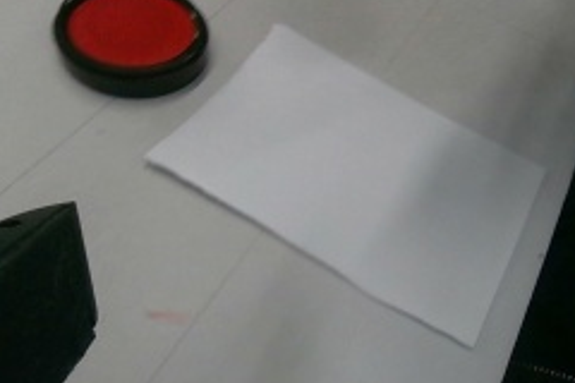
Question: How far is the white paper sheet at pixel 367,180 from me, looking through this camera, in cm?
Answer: approx. 23.1 cm

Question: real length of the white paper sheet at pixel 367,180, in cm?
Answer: approx. 14.9 cm

